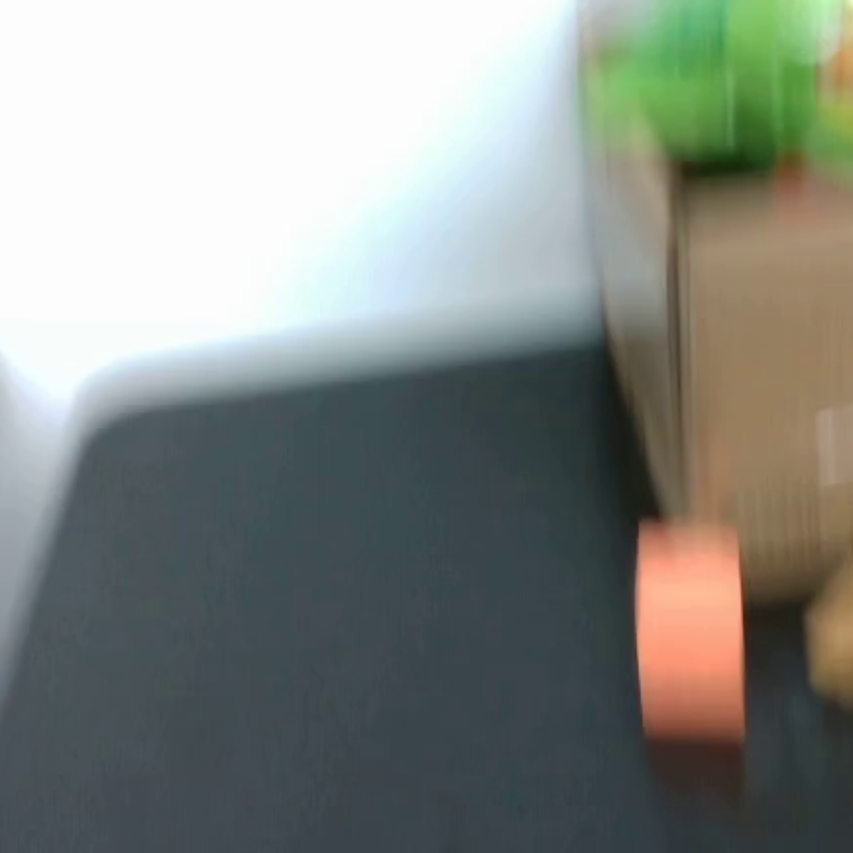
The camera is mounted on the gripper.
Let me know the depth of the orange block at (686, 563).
44.9cm
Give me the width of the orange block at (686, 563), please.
3.5cm
